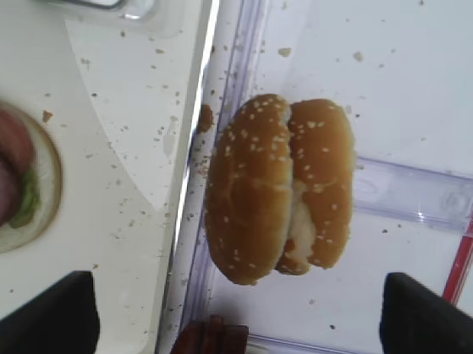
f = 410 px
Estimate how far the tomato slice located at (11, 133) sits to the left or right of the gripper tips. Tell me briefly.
12.2 cm left.
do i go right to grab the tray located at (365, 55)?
yes
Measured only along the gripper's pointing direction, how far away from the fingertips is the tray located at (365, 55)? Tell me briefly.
Something like 15.1 cm.
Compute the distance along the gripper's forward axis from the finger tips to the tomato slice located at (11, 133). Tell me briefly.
12.1 cm or so.
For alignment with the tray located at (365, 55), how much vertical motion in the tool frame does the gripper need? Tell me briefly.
Estimate: 5.9 cm up.
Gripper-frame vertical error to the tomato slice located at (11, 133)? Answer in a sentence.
The gripper should go 2.1 cm up.
